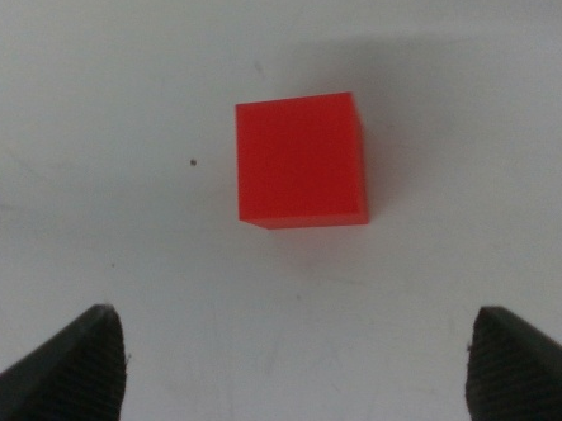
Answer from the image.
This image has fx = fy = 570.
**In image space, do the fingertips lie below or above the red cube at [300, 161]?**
below

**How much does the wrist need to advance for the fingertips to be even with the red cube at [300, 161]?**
115 millimeters

